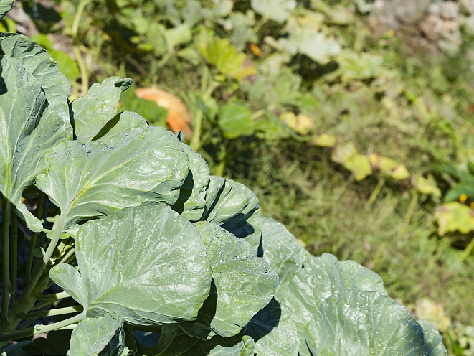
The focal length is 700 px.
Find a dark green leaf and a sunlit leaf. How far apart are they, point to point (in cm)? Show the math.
Dark green leaf: at (27, 60), depth: about 98.6 cm
Sunlit leaf: at (142, 265), depth: about 86.7 cm
Offset across the image: about 32.7 cm
Depth offset = 98.6 - 86.7 = 11.9 cm
Total distance = sqrt(offset across the image^2 + depth offset^2) = sqrt(32.7^2 + 11.9^2) = 34.8 cm
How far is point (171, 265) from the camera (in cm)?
86.0
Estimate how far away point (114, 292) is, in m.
0.869
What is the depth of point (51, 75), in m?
1.004
